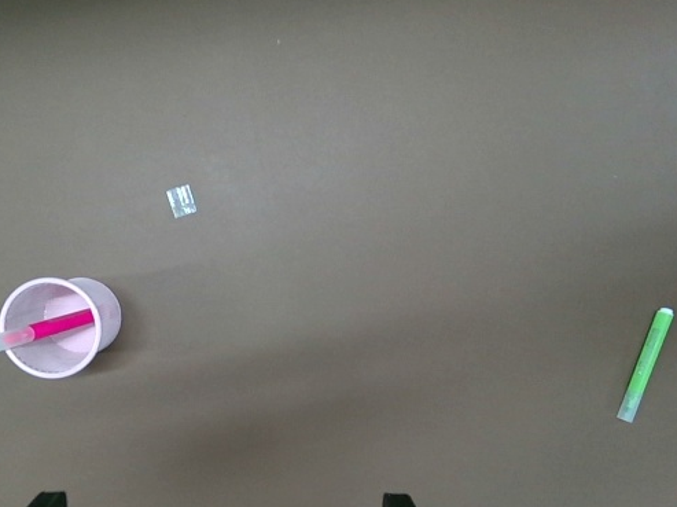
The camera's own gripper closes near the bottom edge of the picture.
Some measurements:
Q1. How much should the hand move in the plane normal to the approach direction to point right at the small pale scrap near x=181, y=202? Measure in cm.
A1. 7.3 cm to the left; 13.3 cm up

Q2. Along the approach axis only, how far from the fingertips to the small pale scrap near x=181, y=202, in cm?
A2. 40.2 cm

